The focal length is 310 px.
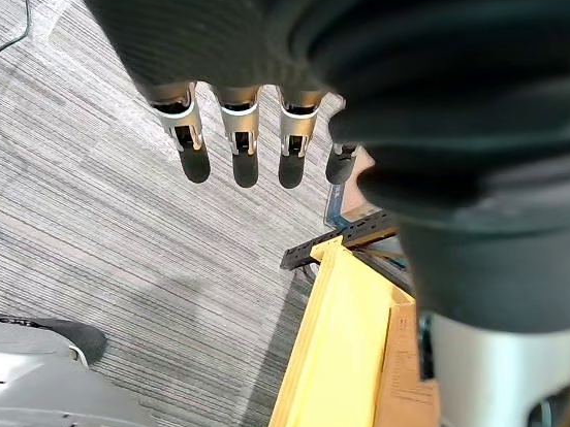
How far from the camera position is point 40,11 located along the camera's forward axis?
61.7cm

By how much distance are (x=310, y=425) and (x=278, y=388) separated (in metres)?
0.228

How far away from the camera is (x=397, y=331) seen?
54.9 centimetres

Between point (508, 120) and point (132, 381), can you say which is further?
point (132, 381)

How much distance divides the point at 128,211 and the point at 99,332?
223 mm

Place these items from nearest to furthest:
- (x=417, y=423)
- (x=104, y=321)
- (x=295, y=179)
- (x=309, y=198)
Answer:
(x=295, y=179) < (x=417, y=423) < (x=104, y=321) < (x=309, y=198)

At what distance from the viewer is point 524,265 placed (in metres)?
0.045

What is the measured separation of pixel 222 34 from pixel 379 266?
583mm

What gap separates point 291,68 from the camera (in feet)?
0.262

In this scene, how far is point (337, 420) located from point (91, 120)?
686 mm

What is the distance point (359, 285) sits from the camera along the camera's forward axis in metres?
0.570

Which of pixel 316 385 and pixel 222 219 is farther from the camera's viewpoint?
pixel 222 219

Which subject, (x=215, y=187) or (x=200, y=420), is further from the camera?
(x=215, y=187)

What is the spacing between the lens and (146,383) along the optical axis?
1.745ft

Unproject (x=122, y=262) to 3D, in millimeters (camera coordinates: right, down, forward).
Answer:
(-303, 92, 569)

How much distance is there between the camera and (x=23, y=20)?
1.958 feet

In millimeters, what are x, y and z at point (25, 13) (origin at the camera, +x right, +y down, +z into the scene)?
(-495, -380, 602)

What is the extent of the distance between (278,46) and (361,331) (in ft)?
1.785

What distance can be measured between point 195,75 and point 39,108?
0.653m

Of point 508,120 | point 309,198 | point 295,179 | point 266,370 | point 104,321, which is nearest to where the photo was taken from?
point 508,120

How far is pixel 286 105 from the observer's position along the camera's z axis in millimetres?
142

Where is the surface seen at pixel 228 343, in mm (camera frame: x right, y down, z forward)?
(-115, 268, 620)

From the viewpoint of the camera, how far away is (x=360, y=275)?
0.578 meters
